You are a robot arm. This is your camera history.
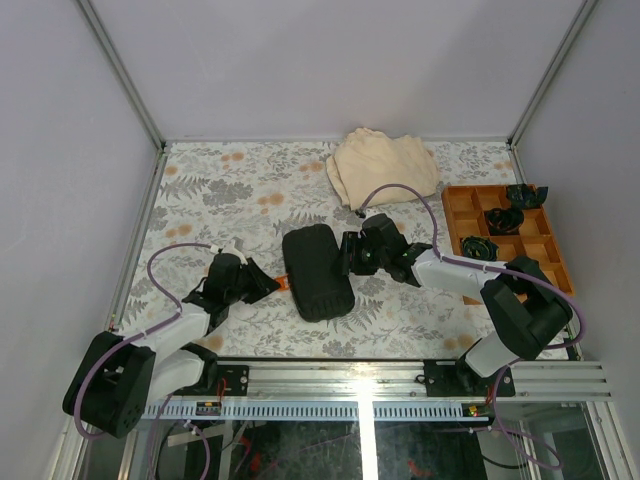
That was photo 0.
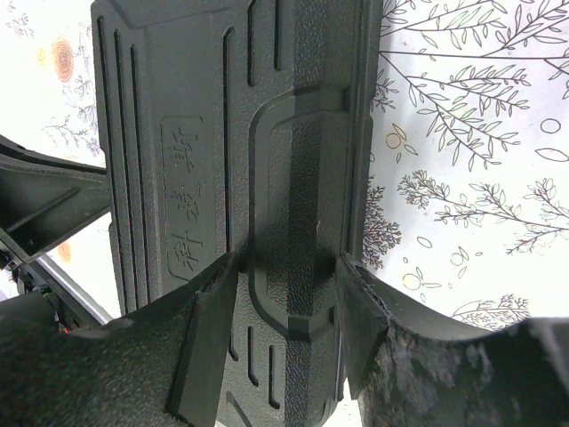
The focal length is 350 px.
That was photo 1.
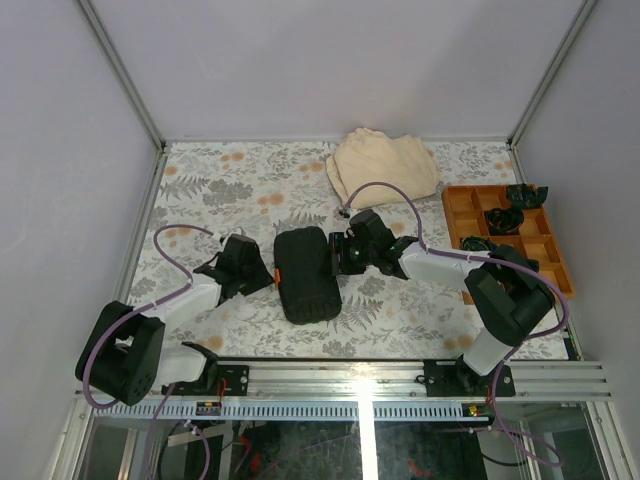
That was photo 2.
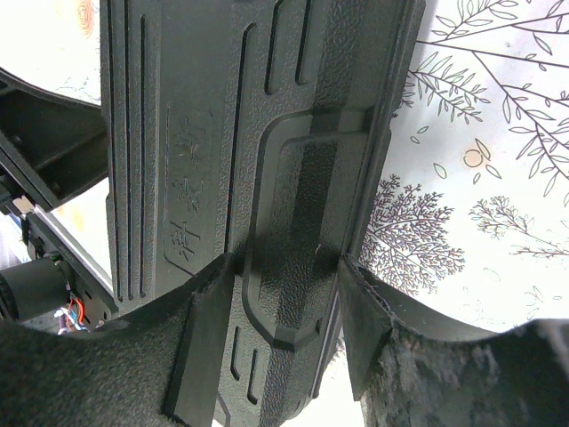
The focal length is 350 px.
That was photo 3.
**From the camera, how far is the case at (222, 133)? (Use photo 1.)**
about 13.8 cm

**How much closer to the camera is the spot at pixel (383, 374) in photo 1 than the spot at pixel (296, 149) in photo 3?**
4.1 cm

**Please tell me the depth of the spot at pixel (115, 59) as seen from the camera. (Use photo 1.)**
about 16.7 cm

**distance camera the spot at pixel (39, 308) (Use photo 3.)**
about 37.7 cm

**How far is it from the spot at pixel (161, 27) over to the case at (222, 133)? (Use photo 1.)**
about 5.5 cm

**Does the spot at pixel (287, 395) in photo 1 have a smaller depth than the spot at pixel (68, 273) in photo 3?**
yep

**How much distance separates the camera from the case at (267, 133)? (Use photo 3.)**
about 12.1 cm

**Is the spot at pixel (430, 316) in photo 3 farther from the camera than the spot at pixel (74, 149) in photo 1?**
nope

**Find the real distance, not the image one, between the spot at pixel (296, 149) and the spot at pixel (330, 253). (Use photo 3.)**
about 4.3 cm

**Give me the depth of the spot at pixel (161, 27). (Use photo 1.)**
about 14.5 cm

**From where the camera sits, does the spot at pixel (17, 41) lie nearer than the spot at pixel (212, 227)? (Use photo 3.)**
nope

